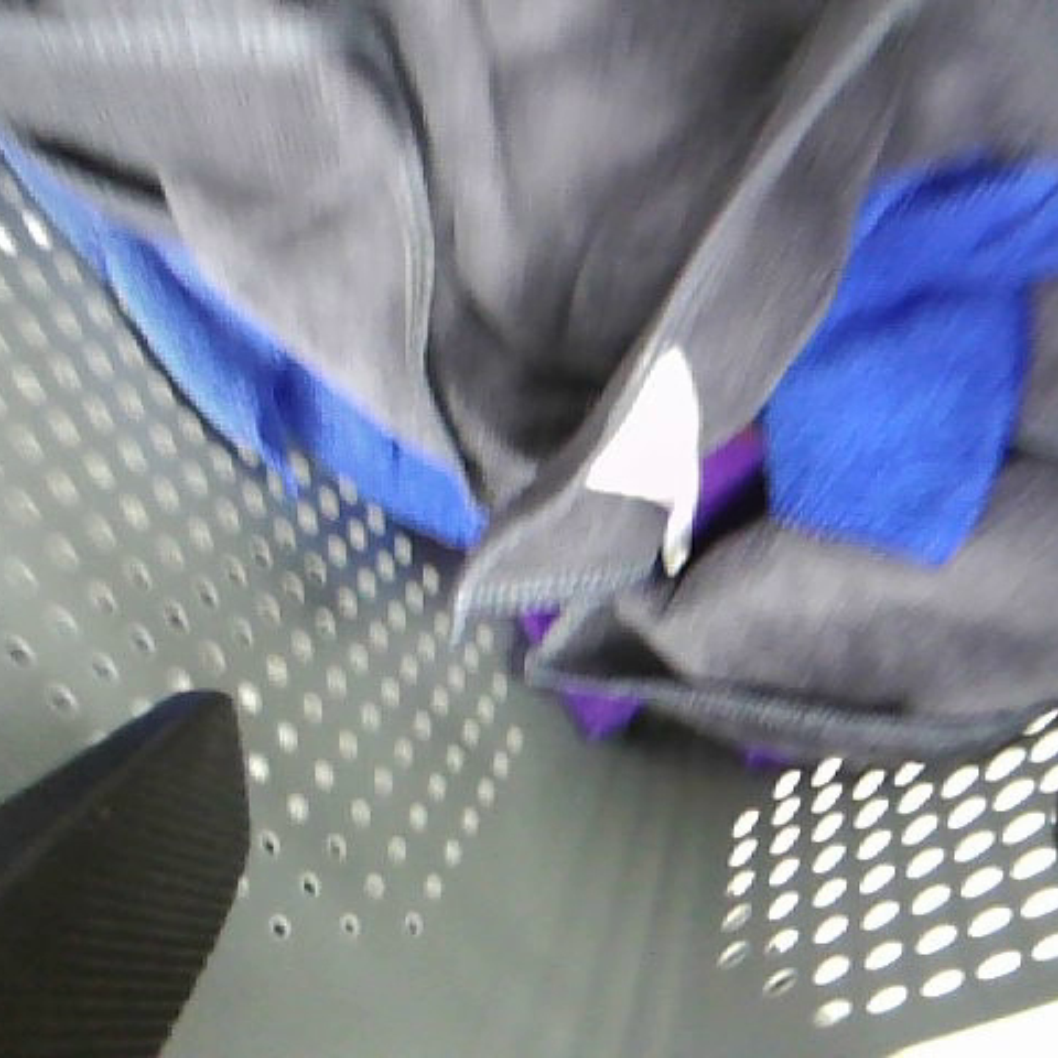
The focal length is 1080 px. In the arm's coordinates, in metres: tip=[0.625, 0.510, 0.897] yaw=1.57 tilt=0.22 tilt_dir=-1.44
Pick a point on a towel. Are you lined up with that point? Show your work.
Towel: pixel (589, 175)
Spot straight below the gripper: (760, 446)
Gap right in the picture ~ -0.033 m
Gap up in the picture ~ 0.051 m
Picture right, in the arm's axes = (cos(yaw), sin(yaw)) = (cos(1.57), sin(1.57)) = (0.001, 1.000)
Picture up, in the arm's axes = (-sin(yaw), cos(yaw)) = (-1.000, 0.001)
Move = gap right * picture right + gap up * picture up = -0.033 * (0.001, 1.000) + 0.051 * (-1.000, 0.001) = (-0.051, -0.033) m
Goal = tip + move = (0.625, 0.510) + (-0.051, -0.033) = (0.574, 0.477) m
Length of the move = sqrt((-0.051)**2 + (-0.033)**2) = 0.061 m
Lined up (within 0.02 m)? 0.061 >= 0.02, so no
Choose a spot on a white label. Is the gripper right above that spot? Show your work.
White label: pixel (653, 430)
Spot straight below the gripper: (760, 446)
Gap right in the picture ~ -0.012 m
Gap up in the picture ~ 0.019 m
Picture right, in the arm's axes = (cos(yaw), sin(yaw)) = (cos(1.57), sin(1.57)) = (0.001, 1.000)
Picture up, in the arm's axes = (-sin(yaw), cos(yaw)) = (-1.000, 0.001)
Move = gap right * picture right + gap up * picture up = -0.012 * (0.001, 1.000) + 0.019 * (-1.000, 0.001) = (-0.019, -0.012) m
Goal = tip + move = (0.625, 0.510) + (-0.019, -0.012) = (0.606, 0.498) m
Length of the move = sqrt((-0.019)**2 + (-0.012)**2) = 0.022 m
Lined up (within 0.02 m)? 0.022 >= 0.02, so no
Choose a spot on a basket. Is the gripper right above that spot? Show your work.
Basket: pixel (128, 505)
Spot straight below the gripper: (760, 446)
Gap right in the picture ~ -0.115 m
Gap up in the picture ~ -0.010 m
Picture right, in the arm's axes = (cos(yaw), sin(yaw)) = (cos(1.57), sin(1.57)) = (0.001, 1.000)
Picture up, in the arm's axes = (-sin(yaw), cos(yaw)) = (-1.000, 0.001)
Move = gap right * picture right + gap up * picture up = -0.115 * (0.001, 1.000) + (-0.010) * (-1.000, 0.001) = (0.010, -0.115) m
Goal = tip + move = (0.625, 0.510) + (0.010, -0.115) = (0.635, 0.395) m
Length of the move = sqrt(0.010**2 + (-0.115)**2) = 0.115 m
Lined up (within 0.02 m)? 0.115 >= 0.02, so no
